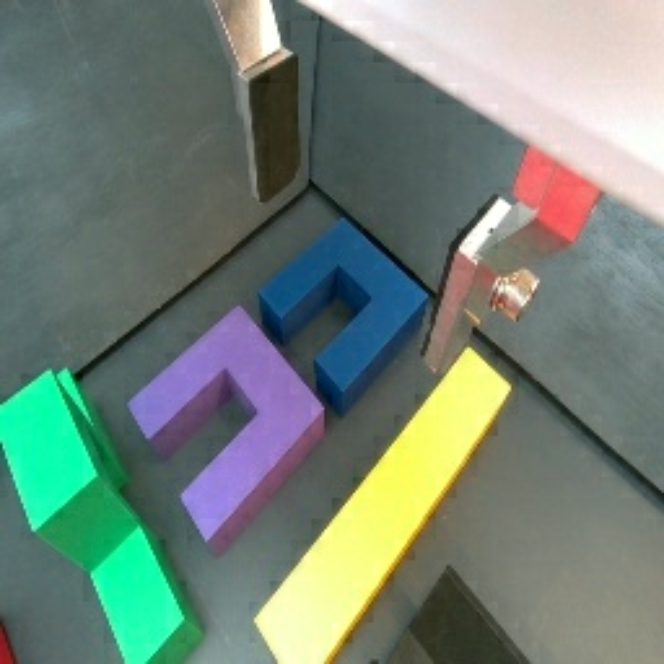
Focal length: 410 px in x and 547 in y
20 inches: is the surface at [58, 587] farther than that from the camera?
A: No
B: Yes
Answer:
A
Where along the depth axis is the surface at [488, 418], counting from the camera?
A: 10.7 inches
B: 17.9 inches
Answer:
A
Any idea how far the surface at [488, 418] is from the surface at [379, 312]?
A: 3.9 inches
B: 8.0 inches
Answer:
A
The surface at [338, 143] is further than the surface at [149, 639] by how much?
A: 8.2 inches
B: 4.9 inches
Answer:
A
How much distance separates the camera from the surface at [351, 201]?
A: 25.2 inches
B: 16.1 inches
C: 10.3 inches
D: 39.5 inches
Answer:
B
